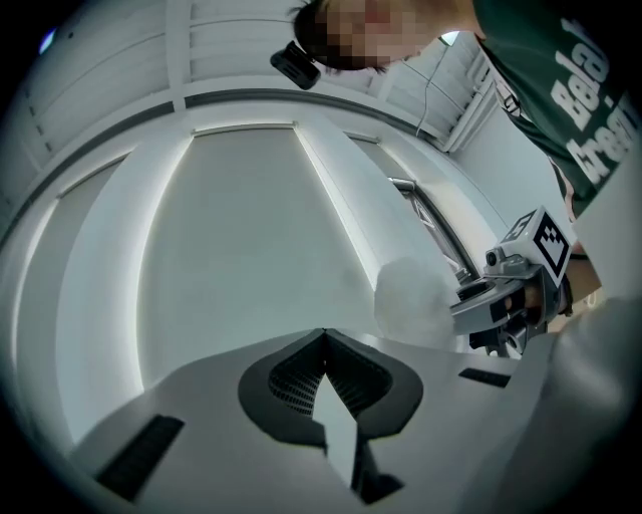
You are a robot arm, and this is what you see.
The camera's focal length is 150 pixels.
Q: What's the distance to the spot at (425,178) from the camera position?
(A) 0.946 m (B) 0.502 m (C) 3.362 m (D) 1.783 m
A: A
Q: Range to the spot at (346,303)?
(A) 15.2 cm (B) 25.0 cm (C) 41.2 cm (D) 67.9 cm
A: C
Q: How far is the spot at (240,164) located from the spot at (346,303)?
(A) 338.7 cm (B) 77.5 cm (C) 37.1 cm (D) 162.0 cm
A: B
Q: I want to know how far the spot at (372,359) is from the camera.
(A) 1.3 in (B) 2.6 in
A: B
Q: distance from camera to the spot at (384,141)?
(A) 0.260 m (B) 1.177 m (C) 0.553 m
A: B
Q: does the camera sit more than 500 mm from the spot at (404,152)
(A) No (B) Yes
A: B
